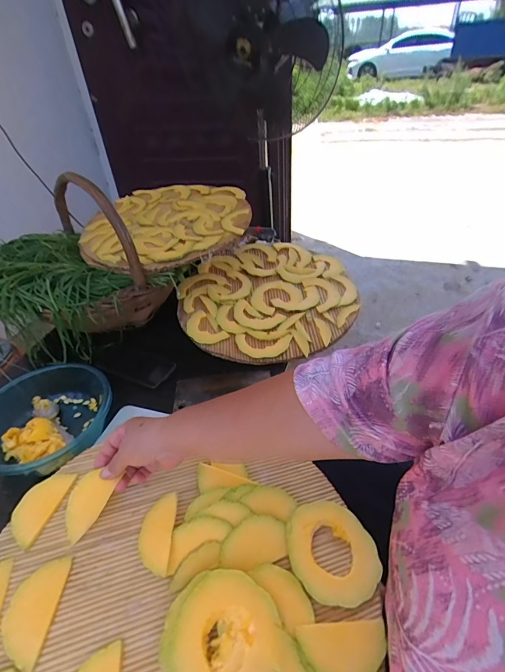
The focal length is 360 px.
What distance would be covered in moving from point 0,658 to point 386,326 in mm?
1431

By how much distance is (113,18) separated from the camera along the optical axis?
141.6cm

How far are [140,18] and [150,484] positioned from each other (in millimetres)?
1724

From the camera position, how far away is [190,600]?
377 mm

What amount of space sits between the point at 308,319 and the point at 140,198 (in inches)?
24.29

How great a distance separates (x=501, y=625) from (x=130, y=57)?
198.1 cm

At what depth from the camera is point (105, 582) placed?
0.406m

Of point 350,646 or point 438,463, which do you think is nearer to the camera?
point 438,463

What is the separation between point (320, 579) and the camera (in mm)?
422

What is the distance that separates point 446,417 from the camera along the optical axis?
23.7cm

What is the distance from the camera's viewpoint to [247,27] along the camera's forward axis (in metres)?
0.967

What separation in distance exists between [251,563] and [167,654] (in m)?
0.118

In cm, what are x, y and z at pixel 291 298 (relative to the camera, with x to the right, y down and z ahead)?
(9.6, -9.2, 88.4)

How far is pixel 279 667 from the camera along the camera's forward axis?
13.81 inches

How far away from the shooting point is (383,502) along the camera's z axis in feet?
1.542

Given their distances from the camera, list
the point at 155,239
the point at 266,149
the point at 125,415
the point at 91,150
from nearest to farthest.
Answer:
1. the point at 125,415
2. the point at 155,239
3. the point at 266,149
4. the point at 91,150

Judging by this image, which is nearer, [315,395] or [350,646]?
[315,395]

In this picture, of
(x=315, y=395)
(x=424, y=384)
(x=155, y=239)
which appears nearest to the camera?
(x=424, y=384)

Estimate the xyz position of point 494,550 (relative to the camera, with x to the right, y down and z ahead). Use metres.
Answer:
(0.141, 0.126, 0.212)

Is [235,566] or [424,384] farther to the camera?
[235,566]

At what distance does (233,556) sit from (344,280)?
26.53 inches

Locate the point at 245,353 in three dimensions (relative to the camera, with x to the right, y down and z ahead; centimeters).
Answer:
(-1.6, 3.8, 77.4)

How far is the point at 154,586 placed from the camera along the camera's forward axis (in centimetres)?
40.6
